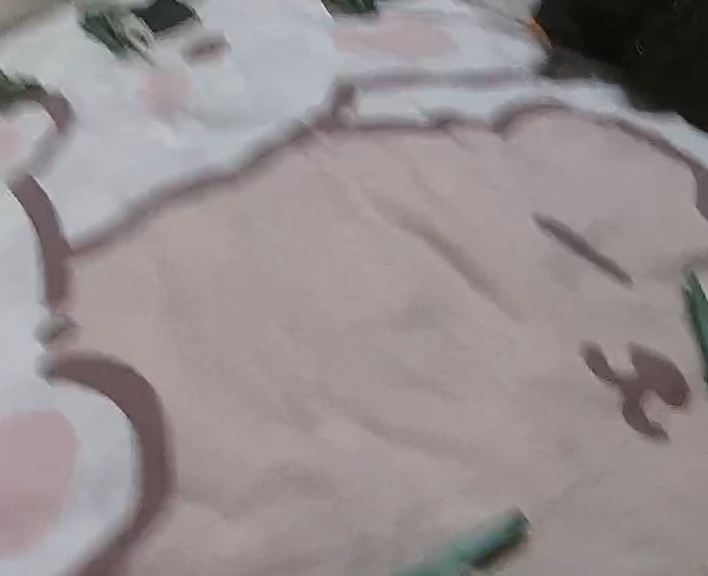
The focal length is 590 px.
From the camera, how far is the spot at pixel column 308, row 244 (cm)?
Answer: 20.0
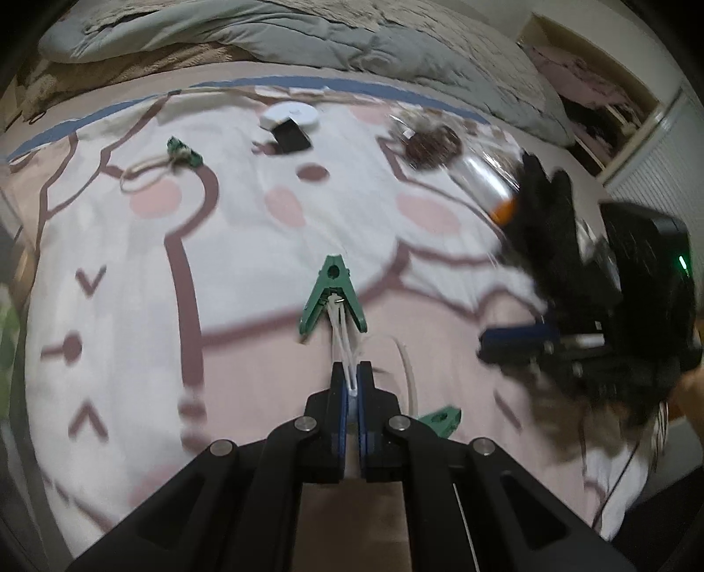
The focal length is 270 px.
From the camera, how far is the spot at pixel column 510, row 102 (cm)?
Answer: 57.0
